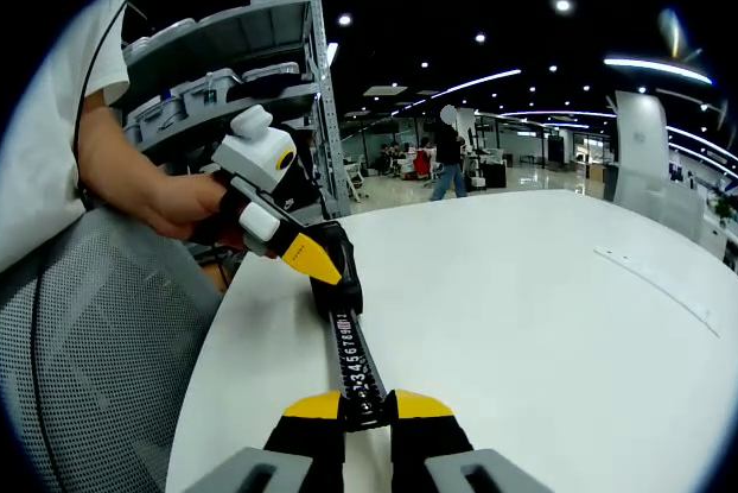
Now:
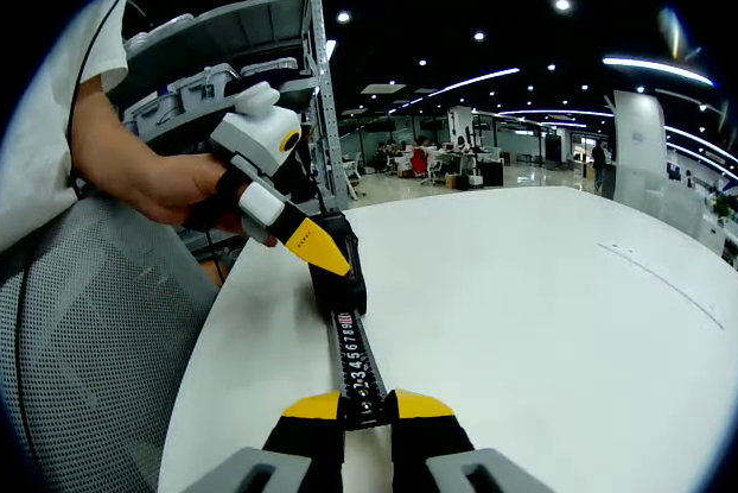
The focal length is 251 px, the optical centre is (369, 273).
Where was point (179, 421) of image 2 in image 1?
[186, 419]
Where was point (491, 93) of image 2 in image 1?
[493, 94]
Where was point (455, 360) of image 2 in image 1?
[444, 364]
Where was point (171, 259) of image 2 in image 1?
[177, 265]
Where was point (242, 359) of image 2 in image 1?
[245, 361]
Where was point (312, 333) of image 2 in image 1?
[311, 334]
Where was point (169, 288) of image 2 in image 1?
[174, 292]
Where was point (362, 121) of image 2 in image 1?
[365, 123]
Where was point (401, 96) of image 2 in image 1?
[404, 98]
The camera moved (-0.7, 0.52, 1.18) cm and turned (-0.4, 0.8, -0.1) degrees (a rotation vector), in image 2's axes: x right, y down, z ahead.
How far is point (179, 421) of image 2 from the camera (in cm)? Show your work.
Match in image 1: (186, 419)
Lens distortion: too large to triangulate
Depth by eye ≈ 12.4 cm
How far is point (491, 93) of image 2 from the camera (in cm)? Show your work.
Match in image 1: (493, 94)
Lens distortion: too large to triangulate
Depth by eye ≈ 467.3 cm
